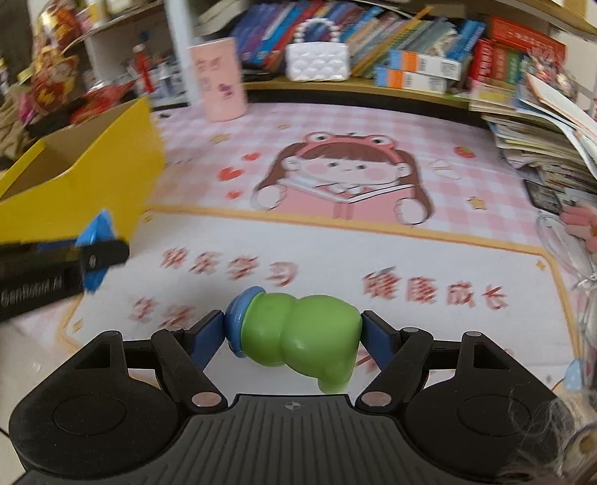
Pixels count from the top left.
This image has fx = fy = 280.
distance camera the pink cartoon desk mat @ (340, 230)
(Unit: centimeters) approximately 28.0 centimeters
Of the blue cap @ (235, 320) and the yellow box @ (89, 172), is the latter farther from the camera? yes
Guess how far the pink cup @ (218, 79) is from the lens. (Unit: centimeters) approximately 44.5 centimeters
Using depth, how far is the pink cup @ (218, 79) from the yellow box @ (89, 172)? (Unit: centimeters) approximately 32.8 centimeters
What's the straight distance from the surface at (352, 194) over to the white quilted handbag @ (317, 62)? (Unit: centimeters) approximately 35.4 centimeters
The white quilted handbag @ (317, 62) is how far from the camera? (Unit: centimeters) approximately 49.5 centimeters
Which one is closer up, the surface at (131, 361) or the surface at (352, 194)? the surface at (131, 361)
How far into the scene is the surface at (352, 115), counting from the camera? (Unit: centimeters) approximately 48.7 centimeters
